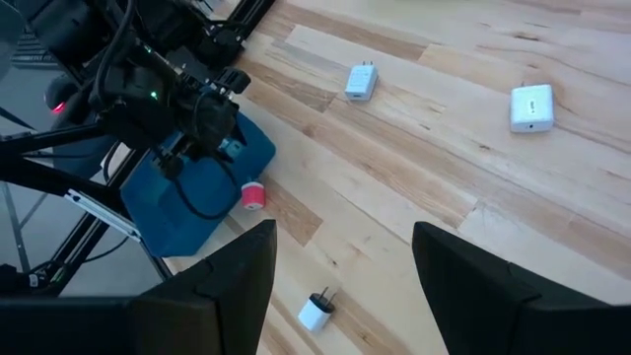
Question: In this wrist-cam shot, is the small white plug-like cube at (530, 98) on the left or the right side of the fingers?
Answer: right

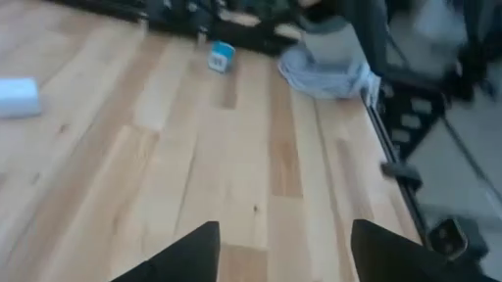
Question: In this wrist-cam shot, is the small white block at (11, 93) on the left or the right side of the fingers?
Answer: left

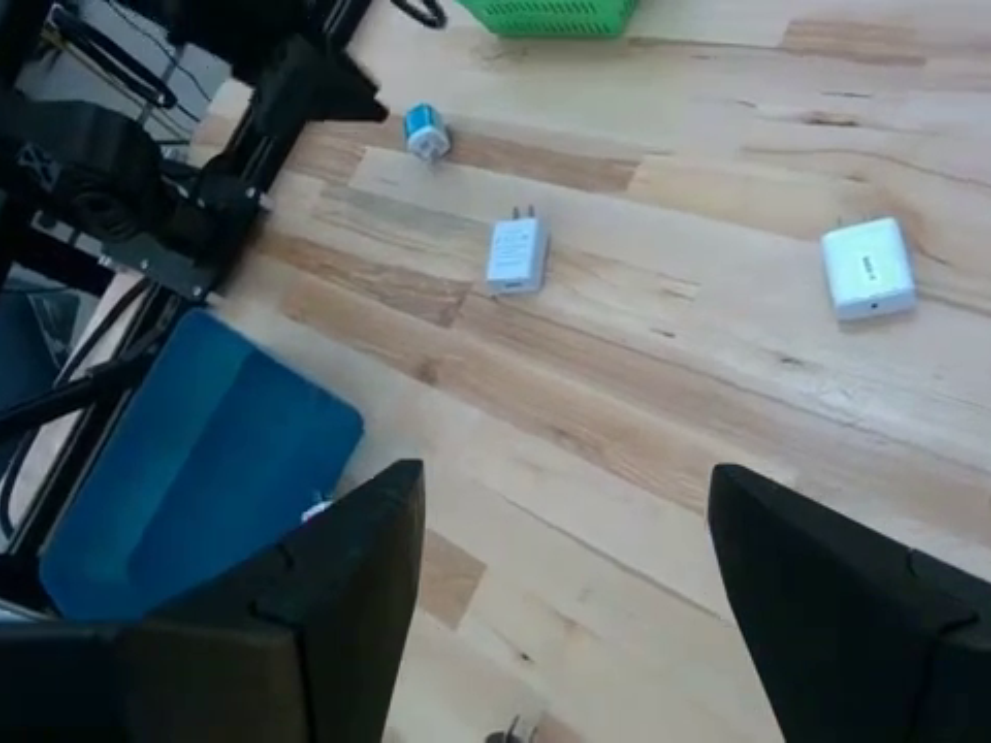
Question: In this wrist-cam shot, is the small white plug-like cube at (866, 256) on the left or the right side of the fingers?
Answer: right

